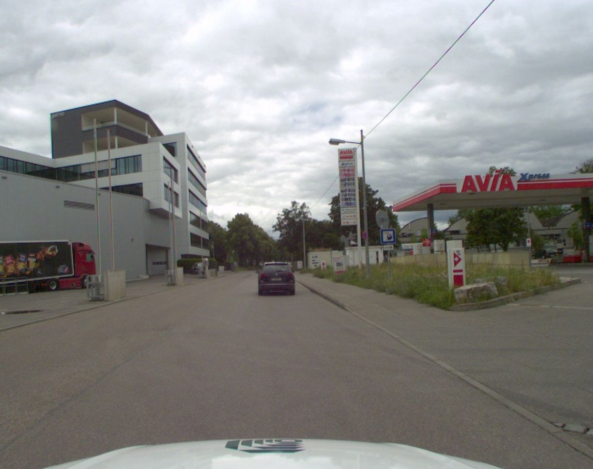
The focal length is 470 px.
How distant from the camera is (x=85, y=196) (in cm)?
4436

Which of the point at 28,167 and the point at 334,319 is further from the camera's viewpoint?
the point at 28,167

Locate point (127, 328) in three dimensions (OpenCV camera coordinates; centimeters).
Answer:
(-411, 226, 1096)

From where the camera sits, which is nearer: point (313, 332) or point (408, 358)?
point (408, 358)

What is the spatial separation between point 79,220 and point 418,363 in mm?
42972

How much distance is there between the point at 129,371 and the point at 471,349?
5.35 meters

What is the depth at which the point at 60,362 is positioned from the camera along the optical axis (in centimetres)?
716

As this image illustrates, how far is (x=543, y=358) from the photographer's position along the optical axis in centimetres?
692

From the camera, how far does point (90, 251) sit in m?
38.9

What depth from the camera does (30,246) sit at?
33.0 m

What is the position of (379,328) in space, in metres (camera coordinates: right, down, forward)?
(1.78, 2.05, 10.41)

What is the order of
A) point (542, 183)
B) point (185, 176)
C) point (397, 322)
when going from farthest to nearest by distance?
point (185, 176), point (542, 183), point (397, 322)

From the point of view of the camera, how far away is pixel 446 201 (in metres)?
32.9

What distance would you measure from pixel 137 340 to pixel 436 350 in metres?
5.68

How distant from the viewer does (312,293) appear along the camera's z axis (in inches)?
930

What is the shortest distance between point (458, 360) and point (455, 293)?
646cm

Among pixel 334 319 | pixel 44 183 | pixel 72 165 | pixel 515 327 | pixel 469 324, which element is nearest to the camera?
pixel 515 327

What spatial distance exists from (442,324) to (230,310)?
7.13 metres

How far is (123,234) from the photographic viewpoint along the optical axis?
49119mm

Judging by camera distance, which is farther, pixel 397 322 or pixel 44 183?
pixel 44 183

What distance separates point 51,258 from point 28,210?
5.93 m

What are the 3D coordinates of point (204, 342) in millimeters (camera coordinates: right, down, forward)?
(-1828, 2077, 8929)

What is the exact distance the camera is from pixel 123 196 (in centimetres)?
4972
